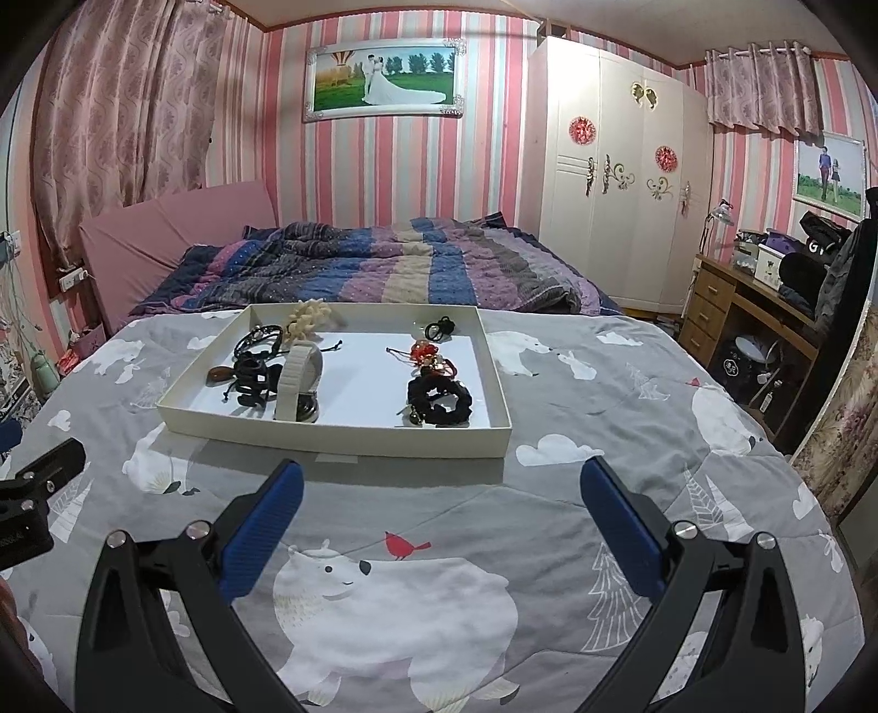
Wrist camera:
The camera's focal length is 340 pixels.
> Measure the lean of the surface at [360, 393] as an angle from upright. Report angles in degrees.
89
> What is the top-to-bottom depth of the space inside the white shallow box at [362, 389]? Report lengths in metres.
0.031
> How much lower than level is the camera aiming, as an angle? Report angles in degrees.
31
